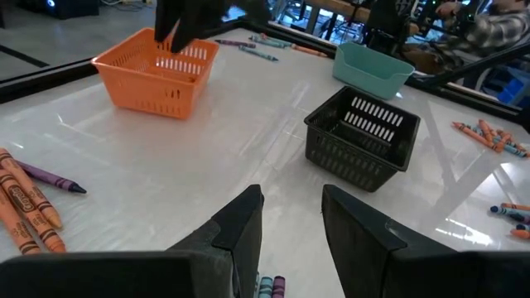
To aim the arm at the orange basket at x=155, y=79, jog it 13.4 cm left and 3.0 cm up.
Measured along the approach axis, the fingertips are short of the orange basket at x=155, y=79 by 20.6 cm.
Horizontally, the orange crayon at x=8, y=164 is offset from the gripper to the left.
The distance between the lens and the black basket at x=361, y=131 is 39.8 cm.
The scene depth at the purple crayon at x=36, y=173 is 21.5 cm.
